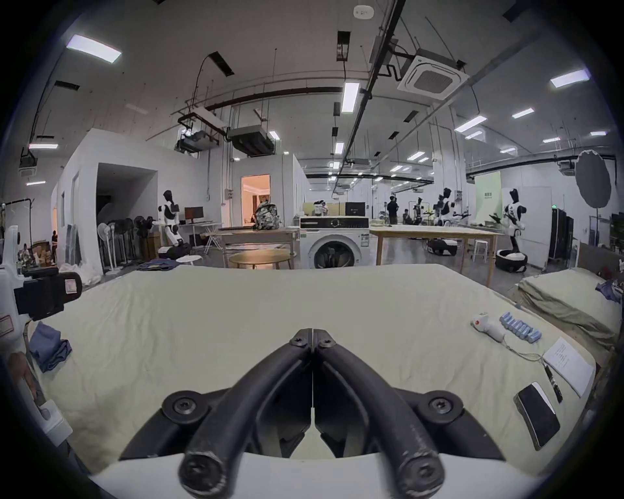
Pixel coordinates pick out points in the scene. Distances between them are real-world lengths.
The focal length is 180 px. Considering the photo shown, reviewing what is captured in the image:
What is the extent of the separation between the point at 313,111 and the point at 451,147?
5.58 metres

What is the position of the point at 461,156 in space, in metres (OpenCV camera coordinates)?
(5.444, -3.383, 4.683)

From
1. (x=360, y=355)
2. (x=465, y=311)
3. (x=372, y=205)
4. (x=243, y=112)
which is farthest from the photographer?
(x=372, y=205)

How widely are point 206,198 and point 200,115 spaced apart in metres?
3.12

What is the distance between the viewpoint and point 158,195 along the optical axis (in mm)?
3711

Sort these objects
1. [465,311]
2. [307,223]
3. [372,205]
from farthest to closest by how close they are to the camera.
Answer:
[372,205]
[307,223]
[465,311]

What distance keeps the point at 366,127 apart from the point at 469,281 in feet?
29.84

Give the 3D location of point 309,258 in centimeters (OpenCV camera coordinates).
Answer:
(-1.7, 7.4, 157.9)

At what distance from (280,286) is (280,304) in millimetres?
178

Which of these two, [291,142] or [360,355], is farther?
[291,142]

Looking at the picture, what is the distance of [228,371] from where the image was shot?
310 mm

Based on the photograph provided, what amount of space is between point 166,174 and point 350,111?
524.9 cm

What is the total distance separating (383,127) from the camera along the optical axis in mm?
7154

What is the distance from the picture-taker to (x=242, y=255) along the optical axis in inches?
80.39

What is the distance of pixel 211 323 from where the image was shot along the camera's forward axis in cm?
47.9

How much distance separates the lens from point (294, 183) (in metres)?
6.49

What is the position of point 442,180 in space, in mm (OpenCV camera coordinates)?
(4606, -2434, 5170)

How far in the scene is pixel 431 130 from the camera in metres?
5.09

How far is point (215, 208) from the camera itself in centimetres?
568.4

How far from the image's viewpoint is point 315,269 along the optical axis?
3.391 feet

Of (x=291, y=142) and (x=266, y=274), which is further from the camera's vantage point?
(x=291, y=142)

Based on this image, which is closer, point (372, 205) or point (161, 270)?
point (161, 270)

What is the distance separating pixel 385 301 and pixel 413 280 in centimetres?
27.9
